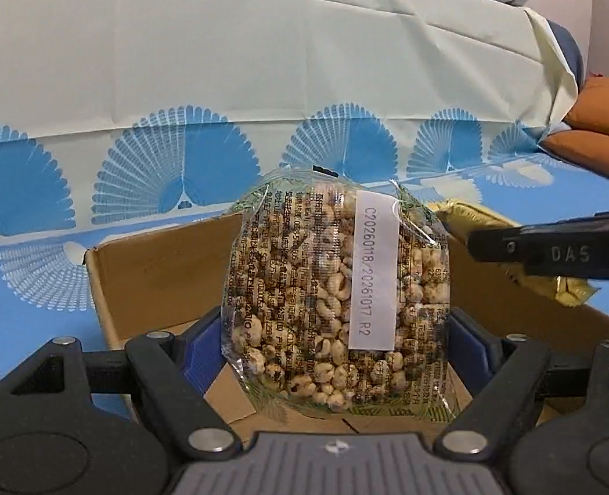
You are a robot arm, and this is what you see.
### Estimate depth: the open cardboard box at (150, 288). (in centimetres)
37.4 centimetres from the camera.

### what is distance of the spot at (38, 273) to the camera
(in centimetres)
I'd estimate 49.8 centimetres.

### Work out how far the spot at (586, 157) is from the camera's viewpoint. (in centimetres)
Close to 99.4 centimetres.

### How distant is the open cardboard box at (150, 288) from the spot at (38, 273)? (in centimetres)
Around 25.0 centimetres, point to point.

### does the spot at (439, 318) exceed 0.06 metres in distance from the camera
yes

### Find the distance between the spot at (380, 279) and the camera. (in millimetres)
The spot at (380, 279) sits about 135 millimetres away.

